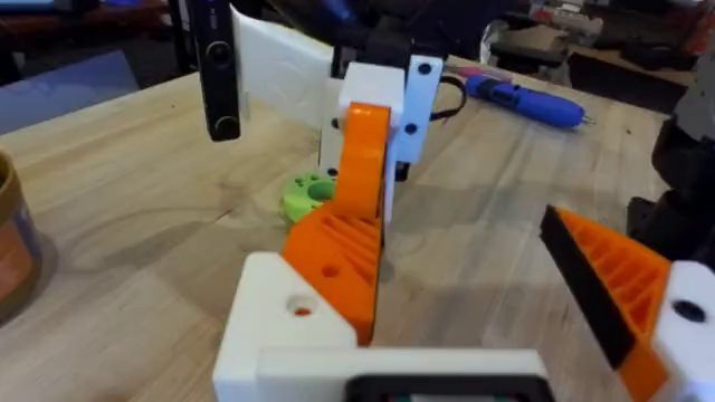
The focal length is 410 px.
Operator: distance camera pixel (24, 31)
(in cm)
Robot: Roughly 114.9 cm from the viewpoint.
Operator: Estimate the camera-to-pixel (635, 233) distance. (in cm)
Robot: It's 45.7 cm away.
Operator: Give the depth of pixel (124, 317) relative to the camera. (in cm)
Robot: It's roughly 32.1 cm from the lens.
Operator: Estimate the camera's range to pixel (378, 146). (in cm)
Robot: It's roughly 17.6 cm from the lens.
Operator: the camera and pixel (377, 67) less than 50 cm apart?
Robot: Yes.
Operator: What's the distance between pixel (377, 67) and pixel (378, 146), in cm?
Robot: About 7.4 cm.
